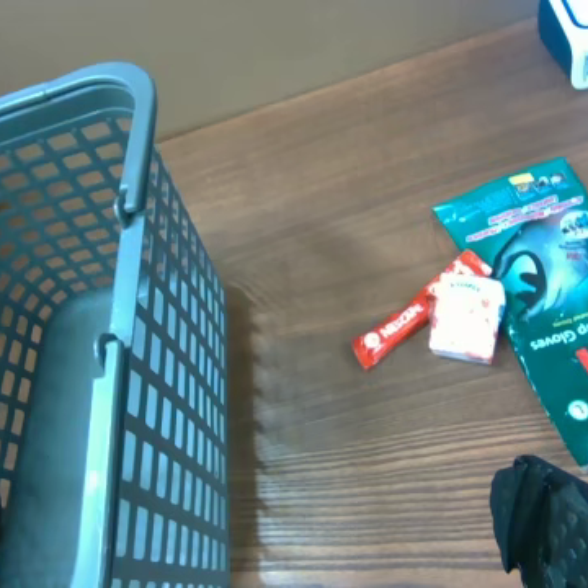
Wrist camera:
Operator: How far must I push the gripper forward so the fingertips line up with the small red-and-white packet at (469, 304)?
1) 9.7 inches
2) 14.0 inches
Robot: 2
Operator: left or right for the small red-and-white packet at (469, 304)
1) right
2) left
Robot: 1
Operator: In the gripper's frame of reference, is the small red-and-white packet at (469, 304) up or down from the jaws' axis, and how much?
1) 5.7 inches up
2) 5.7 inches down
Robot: 2
